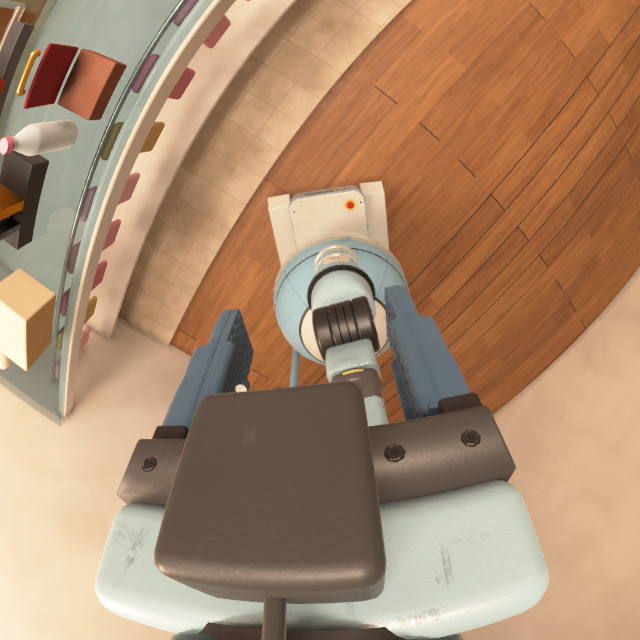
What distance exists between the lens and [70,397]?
3.744 feet

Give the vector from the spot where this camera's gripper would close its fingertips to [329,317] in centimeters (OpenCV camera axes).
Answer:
(2.3, -0.6, 52.9)

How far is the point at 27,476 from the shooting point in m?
0.843

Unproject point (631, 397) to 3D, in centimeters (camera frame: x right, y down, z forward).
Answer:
(215.2, 53.5, 141.8)

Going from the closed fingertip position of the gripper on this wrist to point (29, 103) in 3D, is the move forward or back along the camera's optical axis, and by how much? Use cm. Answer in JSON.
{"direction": "forward", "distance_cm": 17.2}

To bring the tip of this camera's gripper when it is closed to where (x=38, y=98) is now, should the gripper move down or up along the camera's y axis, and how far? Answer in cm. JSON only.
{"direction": "up", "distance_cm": 44.3}

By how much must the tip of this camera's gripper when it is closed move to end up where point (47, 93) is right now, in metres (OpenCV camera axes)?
(-0.560, -0.468, 0.209)

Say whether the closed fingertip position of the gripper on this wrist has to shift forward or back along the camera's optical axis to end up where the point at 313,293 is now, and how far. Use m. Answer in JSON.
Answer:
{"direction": "forward", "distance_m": 0.665}

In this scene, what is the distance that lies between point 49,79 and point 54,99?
0.076 metres

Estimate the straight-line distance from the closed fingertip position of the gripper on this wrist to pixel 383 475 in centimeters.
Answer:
10.4

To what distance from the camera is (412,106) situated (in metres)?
1.258

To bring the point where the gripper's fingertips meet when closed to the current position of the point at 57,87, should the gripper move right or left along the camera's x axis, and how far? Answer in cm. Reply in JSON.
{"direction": "left", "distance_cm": 55.9}

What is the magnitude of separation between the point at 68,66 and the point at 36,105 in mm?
112

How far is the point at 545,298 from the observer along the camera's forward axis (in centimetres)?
184.1

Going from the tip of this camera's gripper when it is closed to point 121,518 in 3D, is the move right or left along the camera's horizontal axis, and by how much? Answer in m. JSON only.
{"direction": "left", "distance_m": 0.044}

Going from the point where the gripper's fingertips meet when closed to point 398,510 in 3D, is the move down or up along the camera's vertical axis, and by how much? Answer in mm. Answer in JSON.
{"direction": "down", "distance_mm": 36}

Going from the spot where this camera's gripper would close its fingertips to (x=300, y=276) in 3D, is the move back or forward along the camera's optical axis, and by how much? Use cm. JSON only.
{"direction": "forward", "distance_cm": 89.5}

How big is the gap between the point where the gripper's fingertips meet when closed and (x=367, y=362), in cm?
45.2

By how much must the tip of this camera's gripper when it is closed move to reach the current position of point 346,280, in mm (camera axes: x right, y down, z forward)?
(68, -98, 628)

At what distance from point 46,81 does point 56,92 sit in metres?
0.068
